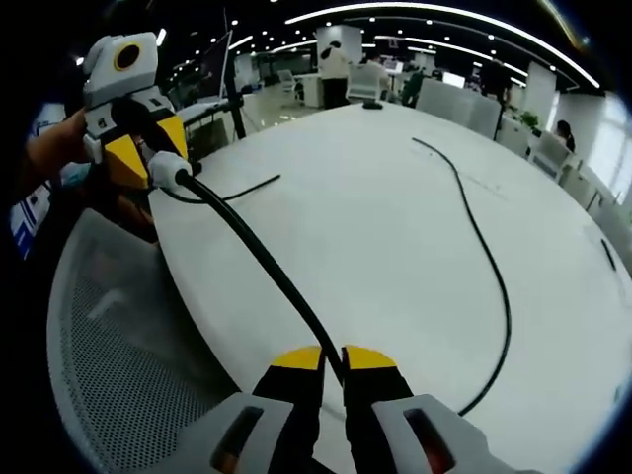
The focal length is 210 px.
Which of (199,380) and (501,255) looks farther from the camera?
(501,255)

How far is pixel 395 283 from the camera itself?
23.4cm

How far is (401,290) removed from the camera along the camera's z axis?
0.747 feet

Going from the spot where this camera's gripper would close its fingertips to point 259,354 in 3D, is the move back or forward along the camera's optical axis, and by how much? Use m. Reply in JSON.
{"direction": "forward", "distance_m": 0.060}

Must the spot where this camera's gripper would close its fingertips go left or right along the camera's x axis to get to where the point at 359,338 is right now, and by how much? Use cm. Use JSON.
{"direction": "right", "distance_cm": 3.1}

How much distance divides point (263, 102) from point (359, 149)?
5257mm

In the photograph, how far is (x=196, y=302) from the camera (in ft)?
0.727

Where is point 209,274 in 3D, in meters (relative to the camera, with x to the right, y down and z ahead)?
(-0.156, 0.038, 0.251)

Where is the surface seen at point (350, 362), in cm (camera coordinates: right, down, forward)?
(1.1, 5.3, 8.4)

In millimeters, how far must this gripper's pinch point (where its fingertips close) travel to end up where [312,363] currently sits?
47

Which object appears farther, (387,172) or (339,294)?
(387,172)

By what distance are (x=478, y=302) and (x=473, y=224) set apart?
152 millimetres

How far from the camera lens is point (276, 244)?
280 mm

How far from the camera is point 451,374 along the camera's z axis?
157mm

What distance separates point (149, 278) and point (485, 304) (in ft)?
1.521

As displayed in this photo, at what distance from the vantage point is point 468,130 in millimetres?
708

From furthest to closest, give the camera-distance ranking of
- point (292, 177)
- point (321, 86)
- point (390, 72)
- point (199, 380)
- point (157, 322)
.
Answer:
1. point (321, 86)
2. point (390, 72)
3. point (292, 177)
4. point (157, 322)
5. point (199, 380)

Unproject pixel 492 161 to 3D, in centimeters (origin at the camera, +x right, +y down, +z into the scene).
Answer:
(55.8, -28.2, 48.9)

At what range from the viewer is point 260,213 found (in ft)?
1.066

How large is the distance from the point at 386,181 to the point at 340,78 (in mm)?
3450

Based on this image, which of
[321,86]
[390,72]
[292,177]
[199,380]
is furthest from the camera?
[321,86]

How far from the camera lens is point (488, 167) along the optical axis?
0.454m

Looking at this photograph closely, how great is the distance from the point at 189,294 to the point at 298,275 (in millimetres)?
152

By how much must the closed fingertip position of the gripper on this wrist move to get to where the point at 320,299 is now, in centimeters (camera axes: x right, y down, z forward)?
(-0.9, -0.3, 10.0)

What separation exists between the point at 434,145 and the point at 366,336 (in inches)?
23.02

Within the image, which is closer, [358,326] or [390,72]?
[358,326]

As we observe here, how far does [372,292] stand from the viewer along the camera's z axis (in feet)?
0.749
